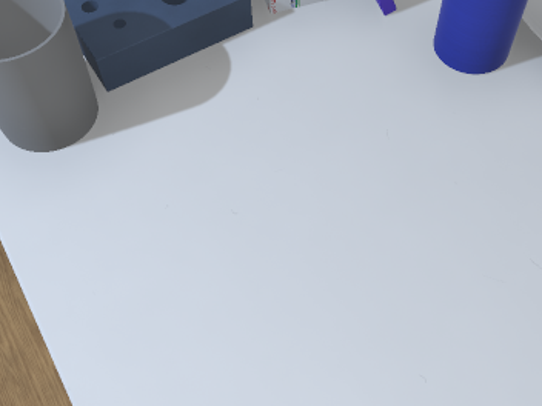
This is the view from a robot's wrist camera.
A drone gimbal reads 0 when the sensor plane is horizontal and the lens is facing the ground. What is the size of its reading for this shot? 31 degrees.
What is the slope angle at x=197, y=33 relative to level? 90 degrees.
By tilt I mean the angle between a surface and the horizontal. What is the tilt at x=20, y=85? 89 degrees.
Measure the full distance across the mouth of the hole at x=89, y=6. 1.0 cm.
